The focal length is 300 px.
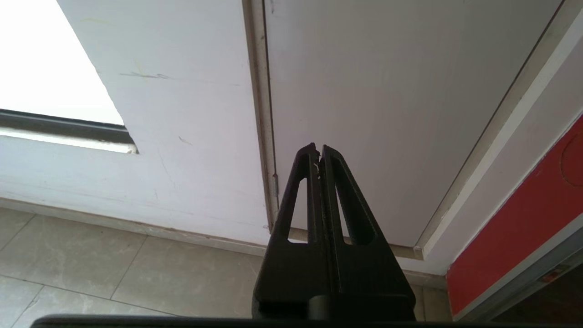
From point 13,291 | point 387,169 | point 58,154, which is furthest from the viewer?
point 13,291

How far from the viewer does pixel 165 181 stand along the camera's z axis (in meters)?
0.996

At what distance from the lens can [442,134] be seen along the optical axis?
702 mm

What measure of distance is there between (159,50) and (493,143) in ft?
2.562

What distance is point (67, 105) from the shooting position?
91.7cm

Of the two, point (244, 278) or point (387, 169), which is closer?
point (387, 169)

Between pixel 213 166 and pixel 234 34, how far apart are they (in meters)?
0.419

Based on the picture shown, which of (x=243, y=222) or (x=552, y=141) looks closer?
(x=552, y=141)

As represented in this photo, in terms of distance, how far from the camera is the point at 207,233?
3.939 feet

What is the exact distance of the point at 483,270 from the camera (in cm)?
80.3

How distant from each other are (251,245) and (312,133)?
0.620 m

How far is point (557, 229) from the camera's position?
1.878ft

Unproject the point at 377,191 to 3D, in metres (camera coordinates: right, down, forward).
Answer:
(0.257, 0.071, 0.887)

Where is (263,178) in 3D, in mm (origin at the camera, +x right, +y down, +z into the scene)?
(-84, 35, 899)

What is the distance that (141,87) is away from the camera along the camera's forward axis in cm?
73.2

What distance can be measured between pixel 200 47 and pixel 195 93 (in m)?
0.123

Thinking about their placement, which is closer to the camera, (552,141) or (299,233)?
(552,141)

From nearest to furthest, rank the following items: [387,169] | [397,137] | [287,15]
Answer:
1. [287,15]
2. [397,137]
3. [387,169]

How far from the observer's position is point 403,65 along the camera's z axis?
23.89 inches

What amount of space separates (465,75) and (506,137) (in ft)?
0.564

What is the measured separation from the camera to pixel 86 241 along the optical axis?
1.269 metres

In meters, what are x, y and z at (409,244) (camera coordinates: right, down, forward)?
(0.421, 0.276, 1.052)

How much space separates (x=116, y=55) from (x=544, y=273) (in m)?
1.073
